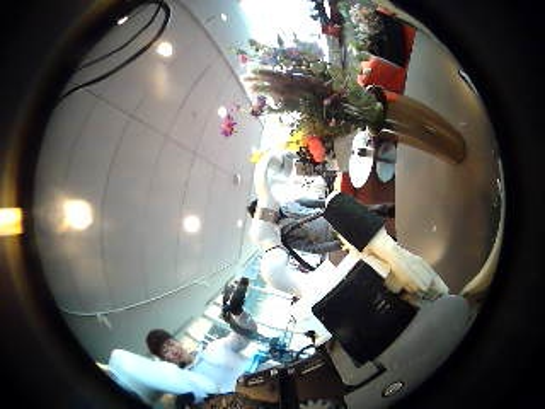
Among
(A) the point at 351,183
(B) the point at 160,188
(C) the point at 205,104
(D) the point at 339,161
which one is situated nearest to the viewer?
(D) the point at 339,161

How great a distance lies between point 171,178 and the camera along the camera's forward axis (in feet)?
5.240

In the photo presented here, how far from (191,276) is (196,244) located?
26.66 inches

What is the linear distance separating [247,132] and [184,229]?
3.064 meters

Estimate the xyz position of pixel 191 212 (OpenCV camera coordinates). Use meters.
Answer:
(-1.343, 0.190, 2.035)

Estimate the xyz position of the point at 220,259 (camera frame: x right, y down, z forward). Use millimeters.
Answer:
(-1188, 1451, 2900)

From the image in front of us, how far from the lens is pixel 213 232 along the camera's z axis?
8.661 ft

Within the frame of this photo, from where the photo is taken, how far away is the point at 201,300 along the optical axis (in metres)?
2.219

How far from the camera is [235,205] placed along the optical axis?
3394 mm

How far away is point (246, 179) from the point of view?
3754mm

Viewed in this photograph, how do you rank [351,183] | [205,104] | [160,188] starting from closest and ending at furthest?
[160,188]
[205,104]
[351,183]

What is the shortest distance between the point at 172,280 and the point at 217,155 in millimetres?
2501

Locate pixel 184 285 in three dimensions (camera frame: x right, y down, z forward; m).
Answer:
(-1.561, 1.569, 1.843)

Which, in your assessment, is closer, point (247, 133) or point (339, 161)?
point (339, 161)

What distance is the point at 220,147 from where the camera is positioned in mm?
2540

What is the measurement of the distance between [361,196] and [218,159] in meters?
3.002

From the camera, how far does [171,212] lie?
1.652 m

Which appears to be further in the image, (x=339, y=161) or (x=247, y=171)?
(x=247, y=171)

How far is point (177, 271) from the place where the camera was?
1741 mm

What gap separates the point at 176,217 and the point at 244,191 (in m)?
2.194

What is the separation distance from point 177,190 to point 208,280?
2.123m

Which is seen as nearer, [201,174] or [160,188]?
[160,188]

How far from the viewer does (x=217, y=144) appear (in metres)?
2.426
